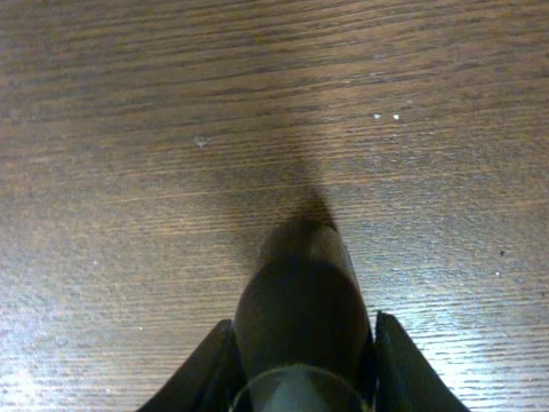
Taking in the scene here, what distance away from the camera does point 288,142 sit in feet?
0.45

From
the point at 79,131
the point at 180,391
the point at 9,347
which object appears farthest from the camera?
the point at 9,347

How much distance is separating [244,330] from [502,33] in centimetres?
12.8

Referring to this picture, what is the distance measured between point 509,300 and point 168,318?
0.448 feet

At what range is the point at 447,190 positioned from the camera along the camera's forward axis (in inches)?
5.30

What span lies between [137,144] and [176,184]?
0.83 inches

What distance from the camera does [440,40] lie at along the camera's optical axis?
126 millimetres

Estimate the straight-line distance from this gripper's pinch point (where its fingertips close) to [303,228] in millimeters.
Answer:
47

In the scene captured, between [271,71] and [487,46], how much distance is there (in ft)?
0.25

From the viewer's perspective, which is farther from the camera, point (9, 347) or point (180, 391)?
point (9, 347)

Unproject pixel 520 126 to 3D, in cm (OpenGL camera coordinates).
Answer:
(8.8, 2.8, -12.8)

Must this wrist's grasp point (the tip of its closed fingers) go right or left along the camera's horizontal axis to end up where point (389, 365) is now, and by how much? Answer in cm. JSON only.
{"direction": "right", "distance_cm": 1.9}

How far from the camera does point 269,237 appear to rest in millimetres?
142

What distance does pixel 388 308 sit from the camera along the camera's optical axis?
14.6cm

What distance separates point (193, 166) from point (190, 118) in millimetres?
18

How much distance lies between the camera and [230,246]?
0.15 meters

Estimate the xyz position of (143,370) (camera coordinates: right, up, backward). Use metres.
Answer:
(-0.056, -0.071, -0.162)

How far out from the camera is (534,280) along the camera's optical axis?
138 millimetres

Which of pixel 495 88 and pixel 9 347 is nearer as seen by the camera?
pixel 495 88

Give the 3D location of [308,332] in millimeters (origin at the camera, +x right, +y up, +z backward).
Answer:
(7, -26, -77)

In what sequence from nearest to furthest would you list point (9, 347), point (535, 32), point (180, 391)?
1. point (180, 391)
2. point (535, 32)
3. point (9, 347)

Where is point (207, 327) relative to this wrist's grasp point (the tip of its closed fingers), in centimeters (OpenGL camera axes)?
(-3.1, -1.6, -6.0)

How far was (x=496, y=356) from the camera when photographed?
0.14m

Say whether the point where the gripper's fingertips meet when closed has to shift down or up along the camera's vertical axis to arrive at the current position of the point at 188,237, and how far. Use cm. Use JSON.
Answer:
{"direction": "up", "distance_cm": 2.2}

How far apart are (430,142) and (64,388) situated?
18.6 cm

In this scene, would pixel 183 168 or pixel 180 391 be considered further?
pixel 183 168

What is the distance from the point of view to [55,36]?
0.454 ft
